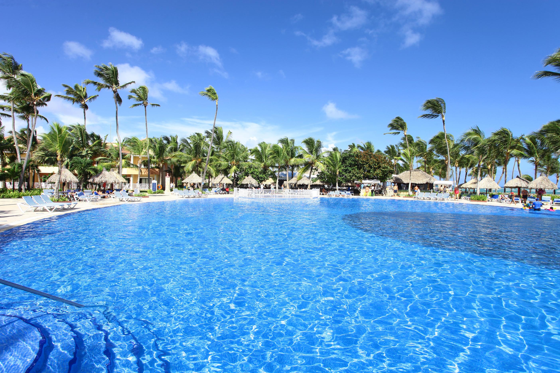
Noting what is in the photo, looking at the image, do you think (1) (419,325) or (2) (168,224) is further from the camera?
(2) (168,224)

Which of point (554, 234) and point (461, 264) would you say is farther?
point (554, 234)

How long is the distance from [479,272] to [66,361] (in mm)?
7124

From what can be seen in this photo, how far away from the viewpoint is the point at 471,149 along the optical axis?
32.4m

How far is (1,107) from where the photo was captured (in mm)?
25000

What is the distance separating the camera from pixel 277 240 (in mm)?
8750

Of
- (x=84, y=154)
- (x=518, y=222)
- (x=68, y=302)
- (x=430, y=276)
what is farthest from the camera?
(x=84, y=154)

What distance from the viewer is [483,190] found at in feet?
157

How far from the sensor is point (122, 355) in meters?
3.26

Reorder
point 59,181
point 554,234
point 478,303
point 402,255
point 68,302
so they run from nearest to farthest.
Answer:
point 68,302
point 478,303
point 402,255
point 554,234
point 59,181

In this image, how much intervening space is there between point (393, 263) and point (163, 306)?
16.3 feet

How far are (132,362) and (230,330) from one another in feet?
3.80

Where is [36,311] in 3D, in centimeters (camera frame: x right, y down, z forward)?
(-351, 180, 419)

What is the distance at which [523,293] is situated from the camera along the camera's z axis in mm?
5055

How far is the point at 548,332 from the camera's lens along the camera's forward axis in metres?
3.82

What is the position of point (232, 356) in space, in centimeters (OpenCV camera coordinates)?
(-54, 193, 330)

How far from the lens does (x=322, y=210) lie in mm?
17359

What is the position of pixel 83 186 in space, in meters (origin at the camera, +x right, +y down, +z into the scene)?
(-19.67, 0.03, 29.05)

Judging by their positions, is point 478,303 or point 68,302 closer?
point 68,302

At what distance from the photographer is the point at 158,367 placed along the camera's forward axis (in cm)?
309

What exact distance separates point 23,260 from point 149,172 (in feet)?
94.3

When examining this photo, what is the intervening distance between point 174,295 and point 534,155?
36.1m

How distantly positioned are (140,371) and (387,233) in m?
9.00
